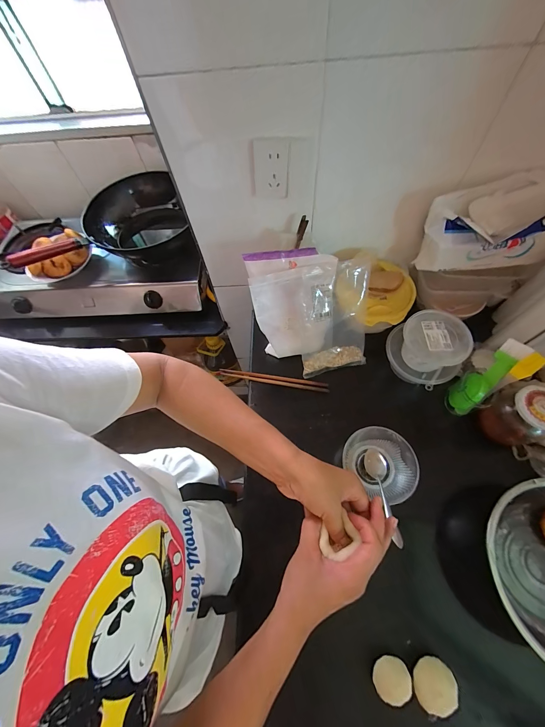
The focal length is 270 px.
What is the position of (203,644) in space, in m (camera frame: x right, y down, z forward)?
(-0.085, 0.348, 0.339)

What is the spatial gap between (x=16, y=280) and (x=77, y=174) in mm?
427

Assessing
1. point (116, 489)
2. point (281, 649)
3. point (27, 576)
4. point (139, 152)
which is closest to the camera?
point (27, 576)

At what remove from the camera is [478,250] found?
48.6cm

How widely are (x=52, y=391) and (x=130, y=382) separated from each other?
0.078 meters

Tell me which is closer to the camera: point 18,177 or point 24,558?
point 24,558

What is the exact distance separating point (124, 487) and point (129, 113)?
1078mm

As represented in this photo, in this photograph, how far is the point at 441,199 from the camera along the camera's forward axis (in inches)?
17.15

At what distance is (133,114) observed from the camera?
0.811 meters

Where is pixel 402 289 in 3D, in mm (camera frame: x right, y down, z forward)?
(267, -151, 561)

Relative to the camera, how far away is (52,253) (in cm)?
70.0

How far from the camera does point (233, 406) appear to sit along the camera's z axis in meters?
0.322

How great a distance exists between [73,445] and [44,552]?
6.4 centimetres

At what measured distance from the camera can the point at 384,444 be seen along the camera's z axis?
50.0cm

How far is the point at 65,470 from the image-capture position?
187mm

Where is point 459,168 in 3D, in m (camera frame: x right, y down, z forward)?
(0.316, -0.328, 0.462)

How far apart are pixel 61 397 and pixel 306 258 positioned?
407mm

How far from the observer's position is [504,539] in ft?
1.451

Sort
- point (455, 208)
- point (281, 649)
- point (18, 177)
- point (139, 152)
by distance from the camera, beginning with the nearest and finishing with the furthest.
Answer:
point (281, 649), point (455, 208), point (139, 152), point (18, 177)

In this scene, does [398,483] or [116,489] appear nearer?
[116,489]

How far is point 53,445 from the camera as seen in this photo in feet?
0.609

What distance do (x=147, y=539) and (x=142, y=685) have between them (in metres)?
0.085

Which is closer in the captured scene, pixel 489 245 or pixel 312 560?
pixel 312 560
